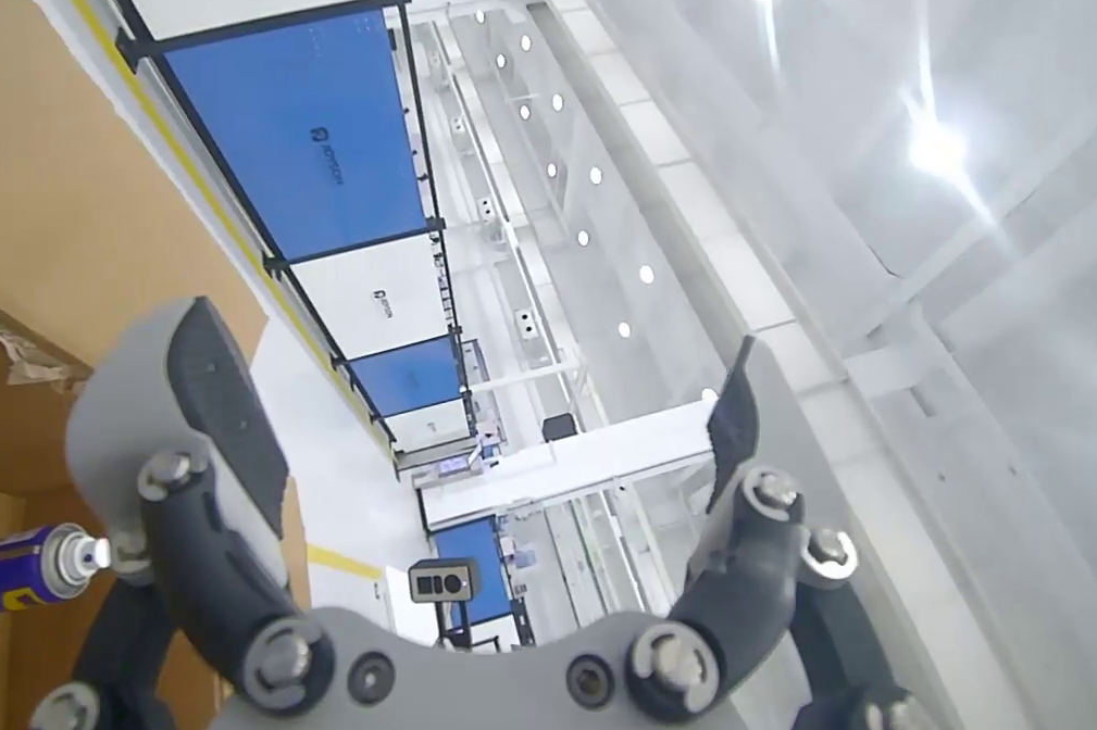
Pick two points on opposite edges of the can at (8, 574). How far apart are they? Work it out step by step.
Real size ≈ 4.1 cm
Edges: (2, 540), (16, 611)
Apparent size = √((16 - 2)² + (611 - 540)²) = 72 px
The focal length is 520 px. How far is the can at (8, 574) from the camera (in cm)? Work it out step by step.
Distance = focal length × real size / apparent size = 520 × 4.1 / 72 = 29.6 cm
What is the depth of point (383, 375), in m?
4.668
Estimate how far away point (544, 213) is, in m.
7.986
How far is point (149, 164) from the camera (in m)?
0.294
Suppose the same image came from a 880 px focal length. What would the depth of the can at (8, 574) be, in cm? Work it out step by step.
Distance = focal length × real size / apparent size = 880 × 4.1 / 72 = 50.1 cm
